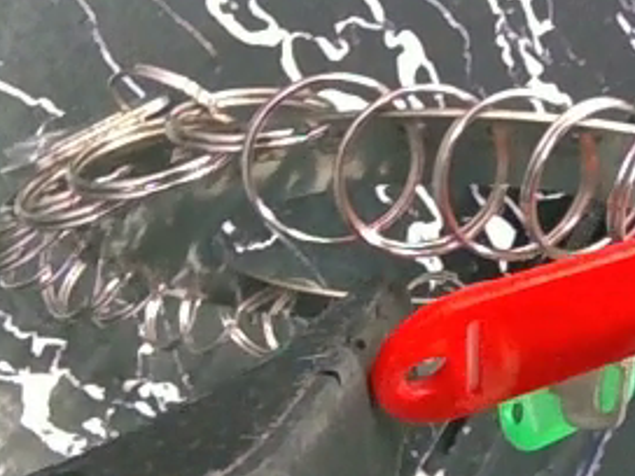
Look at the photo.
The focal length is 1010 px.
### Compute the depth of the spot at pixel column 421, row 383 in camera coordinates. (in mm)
The camera sees the spot at pixel column 421, row 383 at a depth of 125 millimeters.

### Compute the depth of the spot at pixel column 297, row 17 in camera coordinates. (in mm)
The camera sees the spot at pixel column 297, row 17 at a depth of 347 millimeters.

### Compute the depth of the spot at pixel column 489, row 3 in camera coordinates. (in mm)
The camera sees the spot at pixel column 489, row 3 at a depth of 420 millimeters.

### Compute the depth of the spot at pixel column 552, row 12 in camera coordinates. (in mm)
The camera sees the spot at pixel column 552, row 12 at a depth of 449 millimeters.

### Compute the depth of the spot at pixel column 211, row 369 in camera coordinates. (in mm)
The camera sees the spot at pixel column 211, row 369 at a depth of 299 millimeters.

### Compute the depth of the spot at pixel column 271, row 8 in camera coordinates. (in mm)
The camera sees the spot at pixel column 271, row 8 at a depth of 341 millimeters.

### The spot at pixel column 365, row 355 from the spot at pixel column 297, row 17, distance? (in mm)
The segment joining the spot at pixel column 365, row 355 and the spot at pixel column 297, row 17 has a length of 244 millimeters.

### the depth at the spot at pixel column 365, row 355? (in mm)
The spot at pixel column 365, row 355 sits 121 millimeters from the camera.

